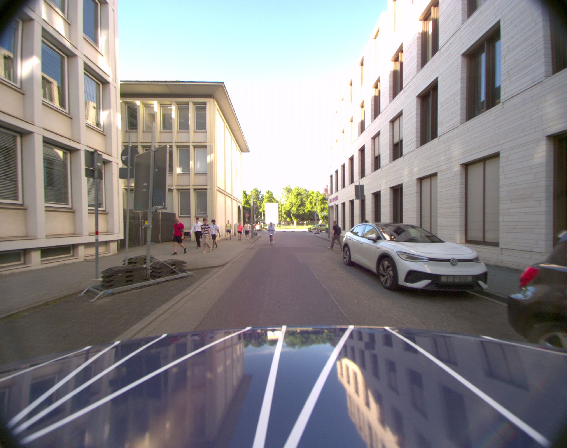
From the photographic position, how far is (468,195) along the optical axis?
7.43 meters

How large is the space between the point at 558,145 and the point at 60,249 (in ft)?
46.8

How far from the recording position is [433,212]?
30.1ft

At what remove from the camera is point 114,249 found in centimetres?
848

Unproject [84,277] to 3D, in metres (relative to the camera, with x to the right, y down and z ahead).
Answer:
(-5.77, 1.48, 5.75)

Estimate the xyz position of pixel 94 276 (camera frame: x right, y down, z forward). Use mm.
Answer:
(-5615, 1473, 5888)

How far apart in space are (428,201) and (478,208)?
2401 mm

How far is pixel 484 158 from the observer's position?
21.6 feet

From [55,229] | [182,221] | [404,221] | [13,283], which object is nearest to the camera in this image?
[13,283]

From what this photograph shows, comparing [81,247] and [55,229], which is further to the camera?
[81,247]

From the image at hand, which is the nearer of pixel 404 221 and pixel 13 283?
pixel 13 283

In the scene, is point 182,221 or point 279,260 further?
point 182,221

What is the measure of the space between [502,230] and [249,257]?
31.2 ft

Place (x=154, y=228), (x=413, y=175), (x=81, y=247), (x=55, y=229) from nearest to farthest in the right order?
1. (x=55, y=229)
2. (x=81, y=247)
3. (x=413, y=175)
4. (x=154, y=228)

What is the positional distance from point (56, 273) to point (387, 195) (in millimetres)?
15233

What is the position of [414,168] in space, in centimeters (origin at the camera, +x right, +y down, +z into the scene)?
(653, -288, 1000)

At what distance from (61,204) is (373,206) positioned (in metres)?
16.2

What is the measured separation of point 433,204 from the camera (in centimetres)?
913

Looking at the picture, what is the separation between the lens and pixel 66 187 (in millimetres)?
6749

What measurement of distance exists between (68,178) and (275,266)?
25.5ft

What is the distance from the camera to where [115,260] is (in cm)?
808

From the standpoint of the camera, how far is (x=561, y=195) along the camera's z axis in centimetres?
500

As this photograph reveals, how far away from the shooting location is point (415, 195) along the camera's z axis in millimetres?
10011
